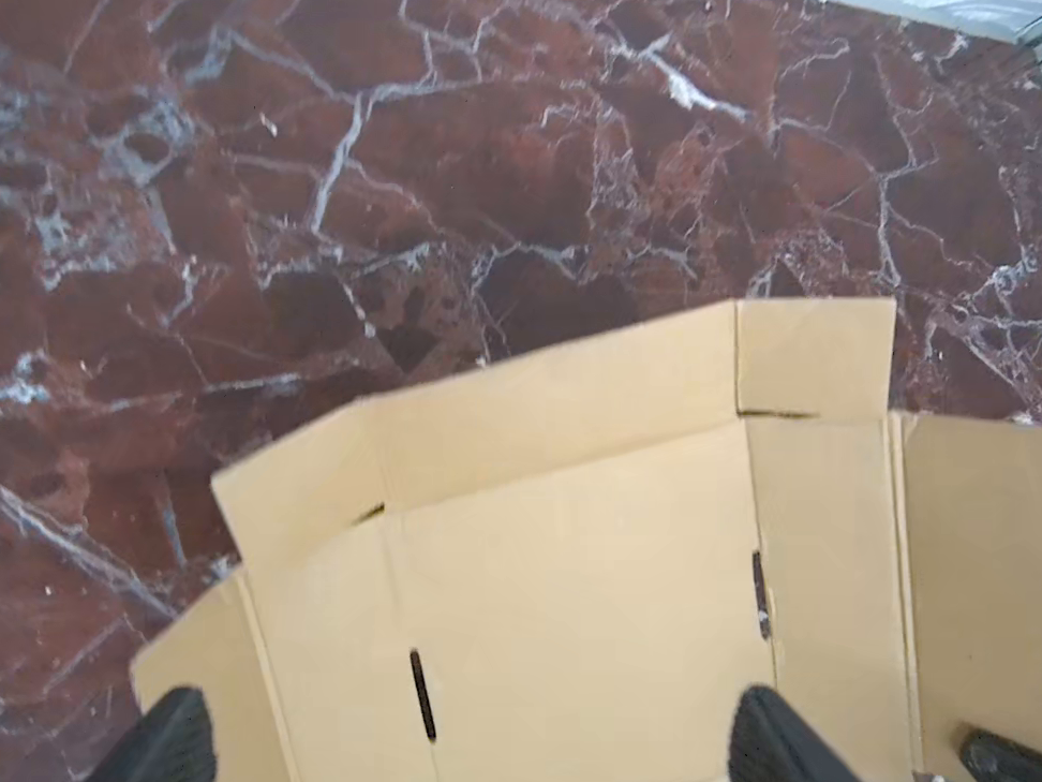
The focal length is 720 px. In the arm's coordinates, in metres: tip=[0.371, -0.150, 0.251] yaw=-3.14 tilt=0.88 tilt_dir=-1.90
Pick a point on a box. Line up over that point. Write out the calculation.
Box: at (644, 519)
Where the gripper would land: (278, 656)
Gap right in the picture ~ 0.136 m
Gap up in the picture ~ 0.045 m
Picture right, in the arm's axes = (cos(yaw), sin(yaw)) = (cos(-3.14), sin(-3.14)) = (-1.000, -0.002)
Picture up, in the arm's axes = (-sin(yaw), cos(yaw)) = (0.002, -1.000)
Move = gap right * picture right + gap up * picture up = 0.136 * (-1.000, -0.002) + 0.045 * (0.002, -1.000) = (-0.136, -0.045) m
Goal = tip + move = (0.371, -0.150) + (-0.136, -0.045) = (0.235, -0.195) m
Distance to move = sqrt((-0.136)**2 + (-0.045)**2) = 0.143 m
Lined up already (within 0.02 m)? 0.143 >= 0.02, so no
